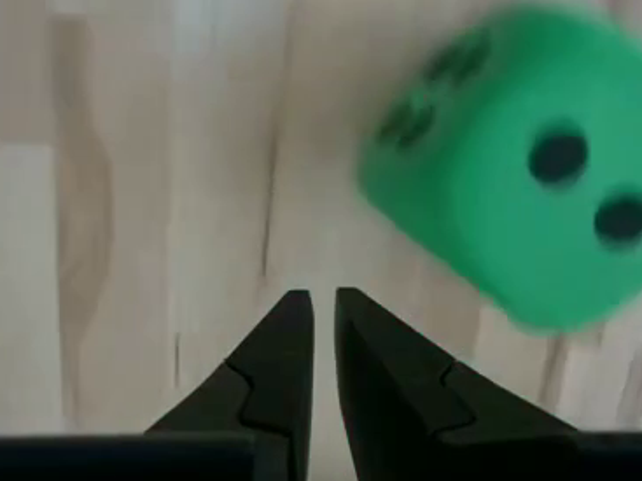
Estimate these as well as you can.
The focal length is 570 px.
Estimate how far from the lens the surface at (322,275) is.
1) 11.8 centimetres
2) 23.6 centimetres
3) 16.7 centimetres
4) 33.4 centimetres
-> 2
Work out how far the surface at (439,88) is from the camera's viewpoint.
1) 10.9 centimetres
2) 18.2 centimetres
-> 2
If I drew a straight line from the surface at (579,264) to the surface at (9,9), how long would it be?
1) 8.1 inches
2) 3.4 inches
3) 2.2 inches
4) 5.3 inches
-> 1
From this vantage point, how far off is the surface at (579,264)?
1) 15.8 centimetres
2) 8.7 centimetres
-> 1
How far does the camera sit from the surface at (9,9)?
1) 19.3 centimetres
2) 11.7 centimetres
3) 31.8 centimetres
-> 1
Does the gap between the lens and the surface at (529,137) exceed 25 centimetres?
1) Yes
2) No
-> 2
